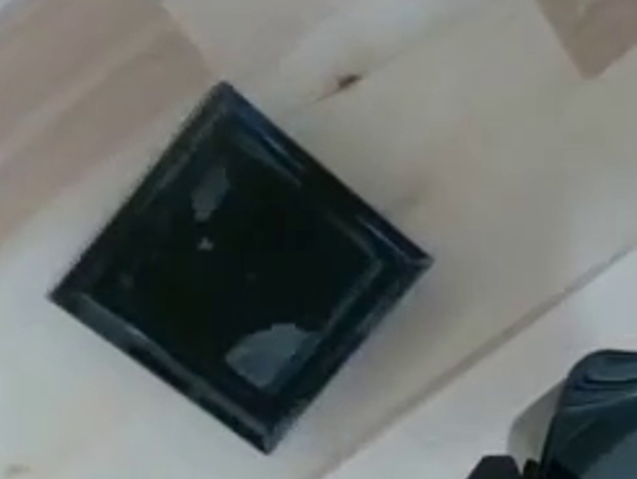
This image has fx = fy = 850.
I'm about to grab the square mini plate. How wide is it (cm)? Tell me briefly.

Best guess: 6.1 cm.

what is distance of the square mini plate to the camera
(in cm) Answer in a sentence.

That's 20.0 cm.

